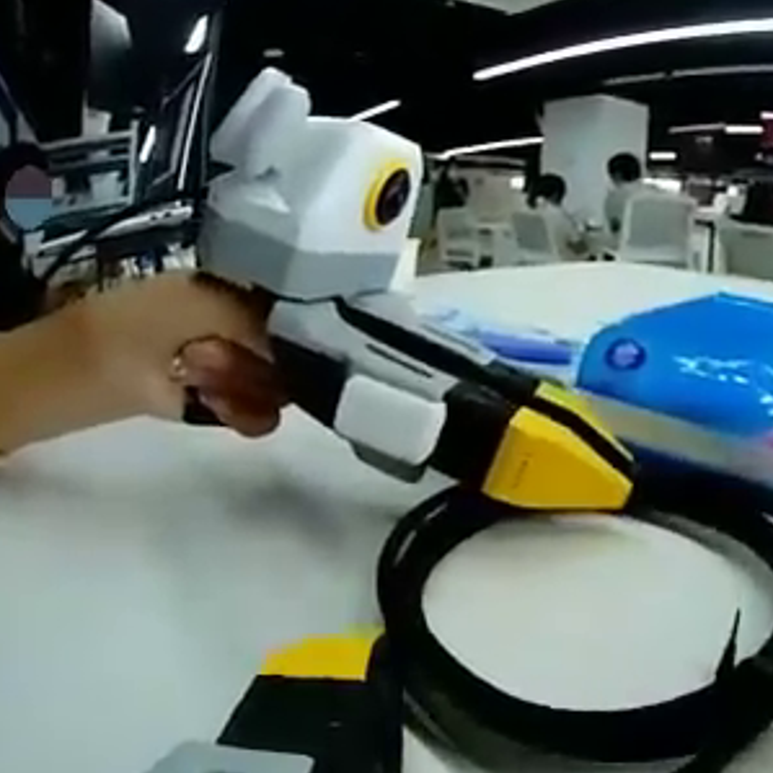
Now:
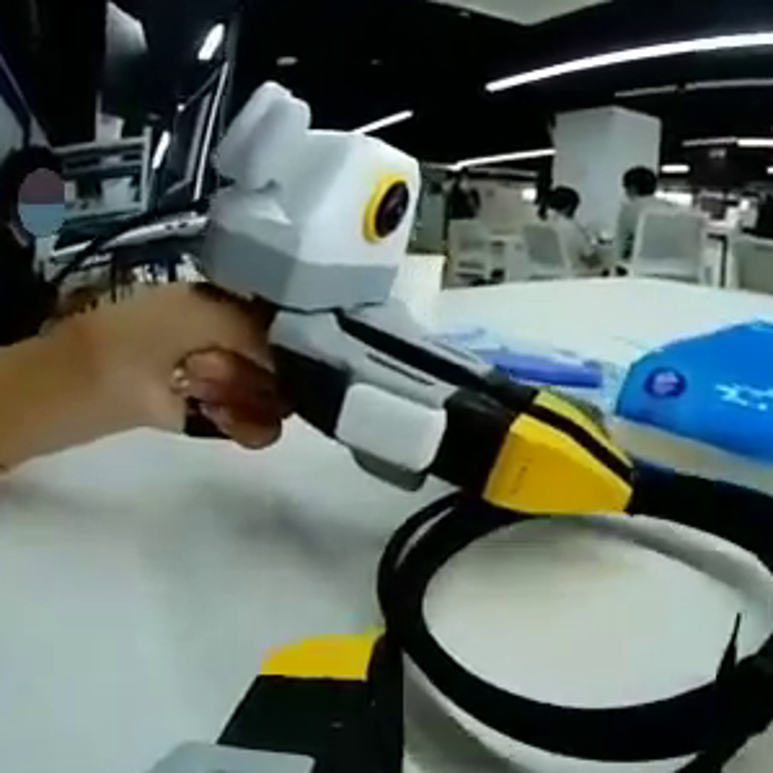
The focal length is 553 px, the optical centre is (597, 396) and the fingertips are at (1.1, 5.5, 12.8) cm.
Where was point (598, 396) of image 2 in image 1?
[565, 372]
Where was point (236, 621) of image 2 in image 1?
[235, 610]
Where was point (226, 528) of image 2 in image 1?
[225, 516]
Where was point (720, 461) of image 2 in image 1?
[677, 432]
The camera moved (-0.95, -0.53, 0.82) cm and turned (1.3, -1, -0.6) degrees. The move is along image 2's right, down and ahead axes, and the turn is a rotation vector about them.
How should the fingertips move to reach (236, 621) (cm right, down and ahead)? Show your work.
Same point in image 1: (235, 610)
Lens distortion: too large to triangulate
Depth by eye ~ 13.8 cm
Right of the camera ~ -11.5 cm
Down from the camera ~ 7.2 cm
Offset = (right, down, depth) - fingertips = (-11.5, 7.2, 13.8) - (1.1, 5.5, 12.8) = (-12.6, 1.7, 1.0) cm
Between the fingers? no
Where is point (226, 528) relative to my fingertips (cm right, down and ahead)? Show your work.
Same point in image 1: (225, 516)
Lens distortion: too large to triangulate
Depth by eye ~ 18.8 cm
Right of the camera ~ -15.5 cm
Down from the camera ~ 5.5 cm
Offset = (right, down, depth) - fingertips = (-15.5, 5.5, 18.8) - (1.1, 5.5, 12.8) = (-16.6, 0.0, 6.0) cm
Between the fingers? no
